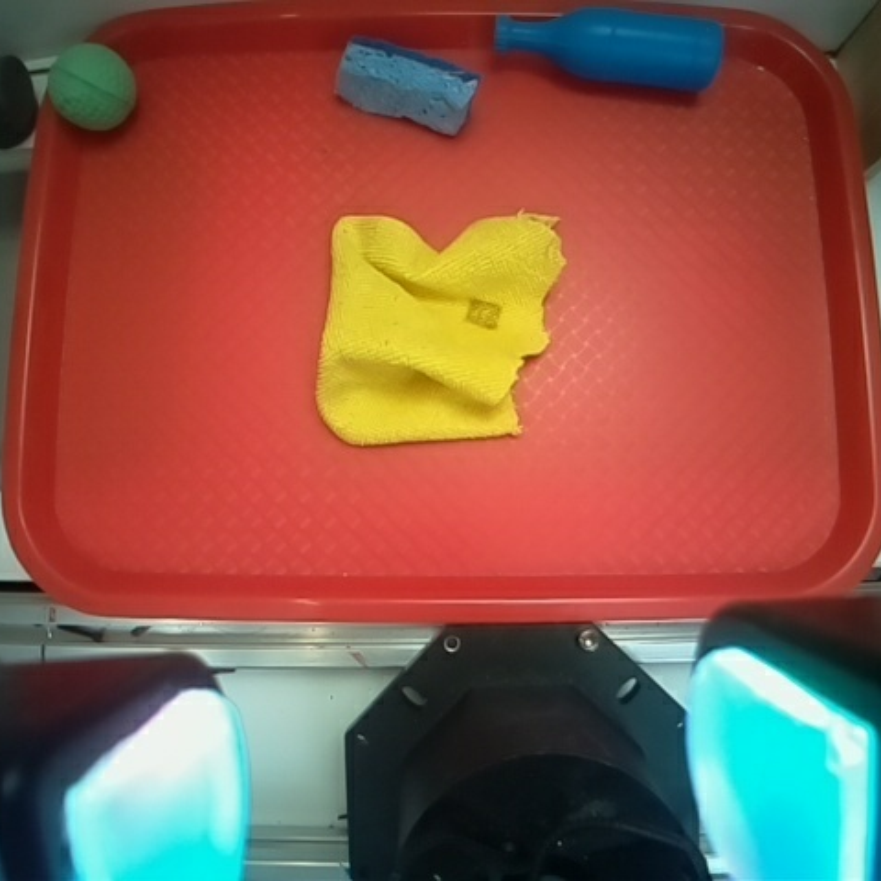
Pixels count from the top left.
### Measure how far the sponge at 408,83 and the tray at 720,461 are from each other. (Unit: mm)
The distance is about 239 mm.

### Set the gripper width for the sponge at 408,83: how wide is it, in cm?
Somewhere near 3.3 cm.

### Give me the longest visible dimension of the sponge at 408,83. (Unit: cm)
close to 6.8 cm

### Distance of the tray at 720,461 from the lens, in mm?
Approximately 293 mm.

